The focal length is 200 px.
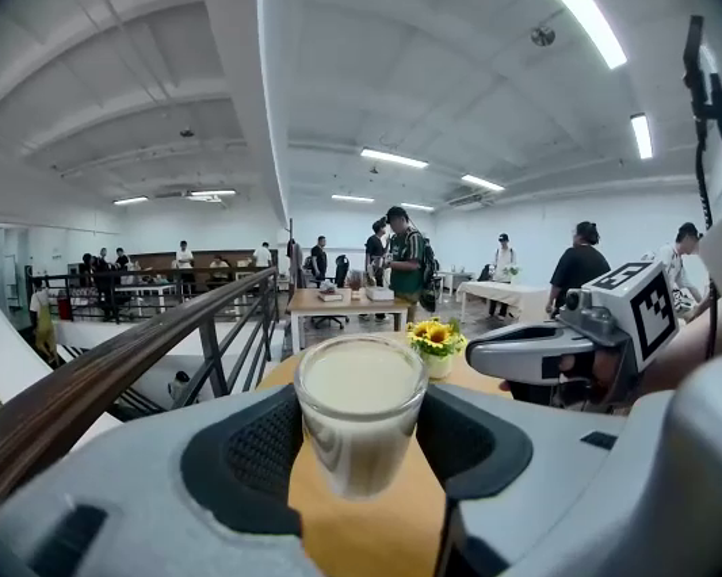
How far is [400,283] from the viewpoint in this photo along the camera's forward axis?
6.677ft

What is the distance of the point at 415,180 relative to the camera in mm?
5338

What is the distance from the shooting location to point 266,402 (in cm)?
7.0

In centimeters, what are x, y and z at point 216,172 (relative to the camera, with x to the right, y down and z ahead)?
(-365.0, -290.5, 408.5)

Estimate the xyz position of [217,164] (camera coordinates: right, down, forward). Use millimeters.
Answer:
(-3349, -2880, 3736)

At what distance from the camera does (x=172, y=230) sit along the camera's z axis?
440.1 cm

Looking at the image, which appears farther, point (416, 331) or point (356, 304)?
point (356, 304)

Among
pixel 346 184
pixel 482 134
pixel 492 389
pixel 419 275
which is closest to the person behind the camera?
pixel 492 389

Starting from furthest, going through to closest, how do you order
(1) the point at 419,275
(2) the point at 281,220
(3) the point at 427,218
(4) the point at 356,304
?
(3) the point at 427,218 → (2) the point at 281,220 → (1) the point at 419,275 → (4) the point at 356,304

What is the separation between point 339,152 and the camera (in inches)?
151.34

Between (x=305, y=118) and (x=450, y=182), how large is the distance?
13.965 feet

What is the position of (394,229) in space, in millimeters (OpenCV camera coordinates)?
(359, -625, 2099)

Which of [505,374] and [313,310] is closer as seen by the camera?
[505,374]

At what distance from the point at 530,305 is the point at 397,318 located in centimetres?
219.7

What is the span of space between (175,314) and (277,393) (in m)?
0.547

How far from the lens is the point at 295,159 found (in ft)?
13.442

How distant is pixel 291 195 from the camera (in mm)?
5864

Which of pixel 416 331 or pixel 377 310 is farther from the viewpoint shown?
pixel 377 310

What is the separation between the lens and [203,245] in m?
4.991

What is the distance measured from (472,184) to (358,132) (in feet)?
12.225

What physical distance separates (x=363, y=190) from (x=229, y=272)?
4580 millimetres

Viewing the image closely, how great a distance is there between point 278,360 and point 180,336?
1792 mm

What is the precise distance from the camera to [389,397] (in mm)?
75
